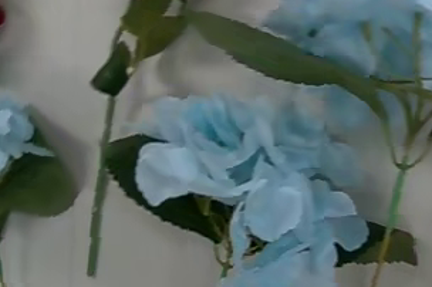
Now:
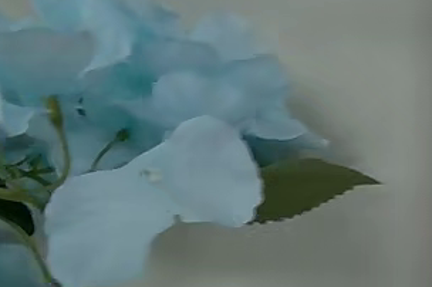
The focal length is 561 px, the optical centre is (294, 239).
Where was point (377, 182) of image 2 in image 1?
out of view
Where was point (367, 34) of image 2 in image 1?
out of view
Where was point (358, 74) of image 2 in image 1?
out of view
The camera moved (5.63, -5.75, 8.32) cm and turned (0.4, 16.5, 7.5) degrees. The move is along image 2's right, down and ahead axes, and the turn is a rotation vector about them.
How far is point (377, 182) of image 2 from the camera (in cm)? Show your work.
In image 1: out of view, so can't triangulate
Depth by eye ≈ 24.2 cm
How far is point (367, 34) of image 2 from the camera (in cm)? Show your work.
In image 1: out of view, so can't triangulate
Depth by eye ≈ 23.1 cm
